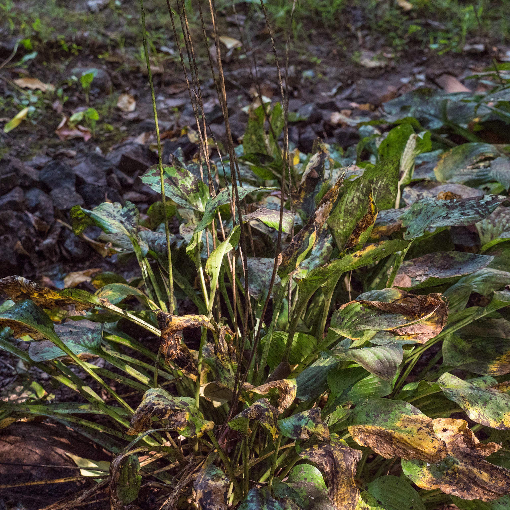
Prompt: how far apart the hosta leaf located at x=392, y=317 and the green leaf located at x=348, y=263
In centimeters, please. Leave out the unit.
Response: 8.2

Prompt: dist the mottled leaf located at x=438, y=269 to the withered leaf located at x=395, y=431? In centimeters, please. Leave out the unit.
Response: 26.4

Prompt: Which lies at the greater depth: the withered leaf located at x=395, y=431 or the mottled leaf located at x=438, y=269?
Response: mottled leaf

